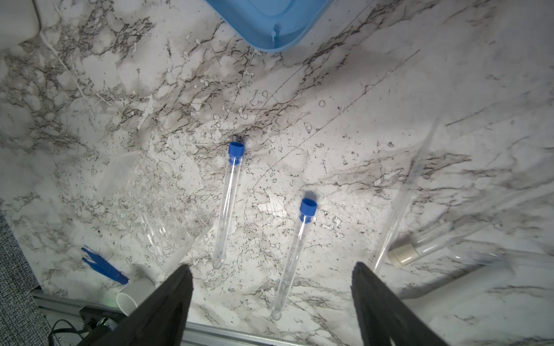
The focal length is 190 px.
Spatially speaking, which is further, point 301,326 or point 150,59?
point 301,326

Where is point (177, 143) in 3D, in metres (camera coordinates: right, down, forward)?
(-0.109, -0.026, 0.229)

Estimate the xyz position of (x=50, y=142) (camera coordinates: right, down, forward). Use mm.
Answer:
(-347, -35, 306)

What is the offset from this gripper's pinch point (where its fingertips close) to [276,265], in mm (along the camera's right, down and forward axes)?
(10, 62, 138)

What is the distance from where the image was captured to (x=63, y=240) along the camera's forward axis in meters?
0.374

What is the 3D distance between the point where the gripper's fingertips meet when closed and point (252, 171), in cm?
12.4

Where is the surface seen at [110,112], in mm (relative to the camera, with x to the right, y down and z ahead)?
(-204, -66, 249)

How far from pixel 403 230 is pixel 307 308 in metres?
0.143

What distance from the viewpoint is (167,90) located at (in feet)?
0.703

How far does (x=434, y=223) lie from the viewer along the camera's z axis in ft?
0.550

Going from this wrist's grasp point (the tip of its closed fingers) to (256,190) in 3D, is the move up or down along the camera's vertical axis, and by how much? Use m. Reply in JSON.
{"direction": "up", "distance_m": 0.026}

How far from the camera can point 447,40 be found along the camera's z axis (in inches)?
5.30

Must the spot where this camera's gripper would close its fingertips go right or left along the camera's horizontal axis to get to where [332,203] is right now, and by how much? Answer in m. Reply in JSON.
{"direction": "right", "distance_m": 0.063}

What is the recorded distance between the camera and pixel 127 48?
216 millimetres

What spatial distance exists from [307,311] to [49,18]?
1.522 feet

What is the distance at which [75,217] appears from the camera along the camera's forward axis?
1.114 feet

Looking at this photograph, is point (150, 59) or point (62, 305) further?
point (62, 305)

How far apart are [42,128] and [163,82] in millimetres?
258

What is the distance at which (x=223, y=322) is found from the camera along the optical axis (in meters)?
0.290

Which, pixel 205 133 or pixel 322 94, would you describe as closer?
pixel 322 94

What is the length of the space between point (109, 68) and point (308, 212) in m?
0.277

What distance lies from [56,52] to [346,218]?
404mm

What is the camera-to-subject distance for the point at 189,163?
23.1 centimetres

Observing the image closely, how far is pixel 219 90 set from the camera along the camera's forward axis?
0.196m

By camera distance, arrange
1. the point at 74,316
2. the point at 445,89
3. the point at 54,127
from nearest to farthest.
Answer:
the point at 445,89 < the point at 54,127 < the point at 74,316

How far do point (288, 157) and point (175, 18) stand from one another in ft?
0.557

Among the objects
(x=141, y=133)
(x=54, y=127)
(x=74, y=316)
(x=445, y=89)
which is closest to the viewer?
(x=445, y=89)
